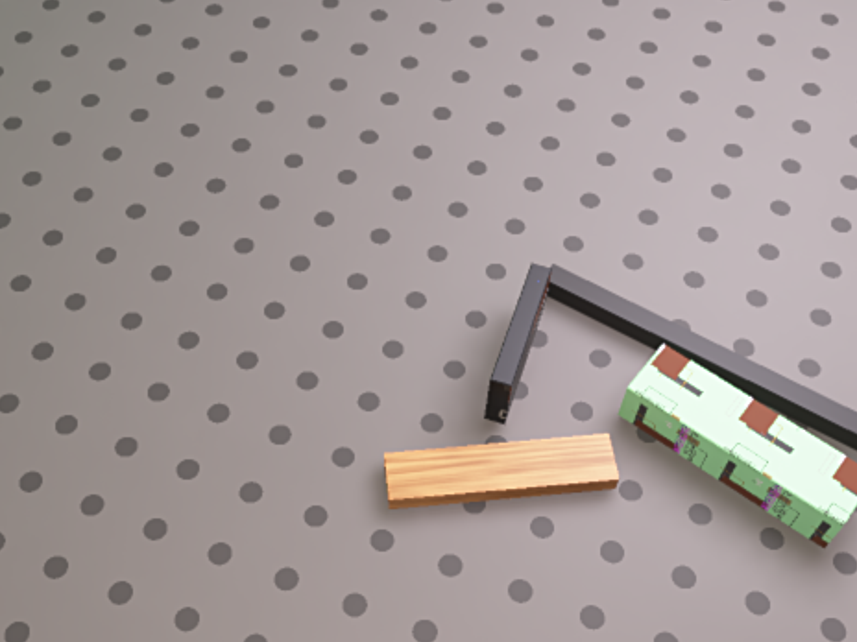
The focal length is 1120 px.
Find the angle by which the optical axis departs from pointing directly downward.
roughly 35°
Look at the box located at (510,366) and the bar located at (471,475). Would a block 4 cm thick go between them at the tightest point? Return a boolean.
false
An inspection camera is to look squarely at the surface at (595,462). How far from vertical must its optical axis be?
roughly 0°
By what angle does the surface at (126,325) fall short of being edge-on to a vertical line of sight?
roughly 90°
